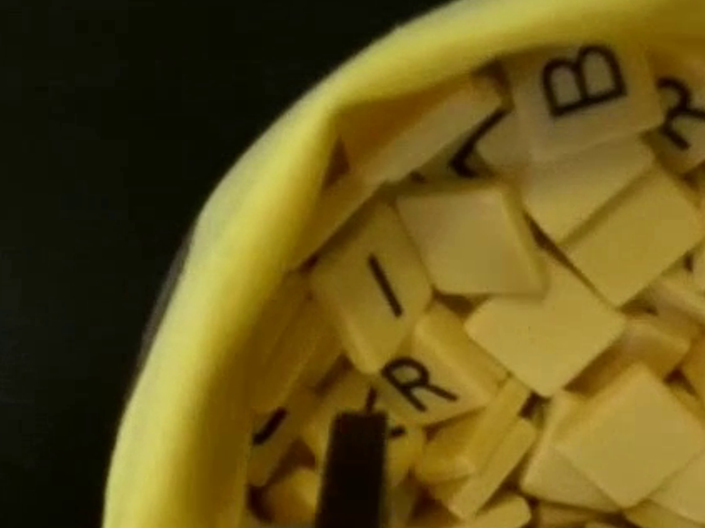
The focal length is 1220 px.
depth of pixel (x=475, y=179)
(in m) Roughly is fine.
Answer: 0.17 meters
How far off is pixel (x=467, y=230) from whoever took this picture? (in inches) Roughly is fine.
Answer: 7 inches
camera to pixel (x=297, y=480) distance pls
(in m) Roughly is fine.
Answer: 0.18 meters
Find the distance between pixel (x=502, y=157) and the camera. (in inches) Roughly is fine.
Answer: 7 inches
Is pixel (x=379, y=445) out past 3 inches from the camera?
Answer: yes
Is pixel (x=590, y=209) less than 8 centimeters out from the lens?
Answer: no
